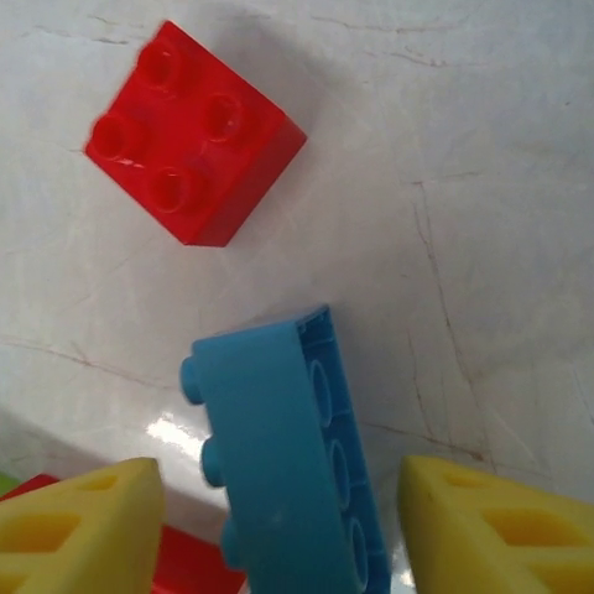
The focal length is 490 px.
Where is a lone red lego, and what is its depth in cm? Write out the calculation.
Location: (193, 133)
Opposite edges: (121, 89), (260, 198)
Span in the image = sqrt((260 - 121)^2 + (198 - 89)^2) = 177 px
Actual span ≈ 3.5 cm
Distance = focal length * actual span / span in the image = 490 * 3.5 / 177 = 9.7 cm
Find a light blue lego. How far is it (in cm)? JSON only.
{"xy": [285, 457], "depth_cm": 7.1}
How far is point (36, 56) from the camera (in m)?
0.123
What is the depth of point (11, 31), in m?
0.125
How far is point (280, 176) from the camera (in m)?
0.108
